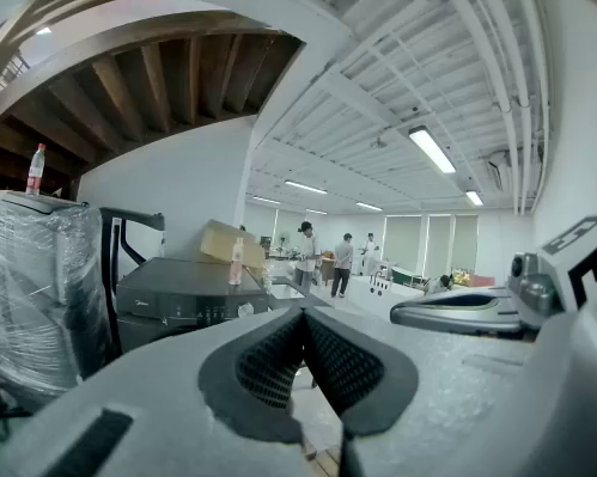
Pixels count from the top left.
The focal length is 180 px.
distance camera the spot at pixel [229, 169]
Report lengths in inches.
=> approximately 75.6 in
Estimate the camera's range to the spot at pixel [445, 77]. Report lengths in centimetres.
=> approximately 91.8 cm
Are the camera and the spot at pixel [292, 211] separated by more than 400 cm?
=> yes
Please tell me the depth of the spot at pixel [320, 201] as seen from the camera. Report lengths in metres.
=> approximately 5.423 m
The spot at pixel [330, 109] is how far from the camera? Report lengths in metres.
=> approximately 1.800 m
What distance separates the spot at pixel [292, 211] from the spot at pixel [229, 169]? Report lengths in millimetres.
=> approximately 3840 mm
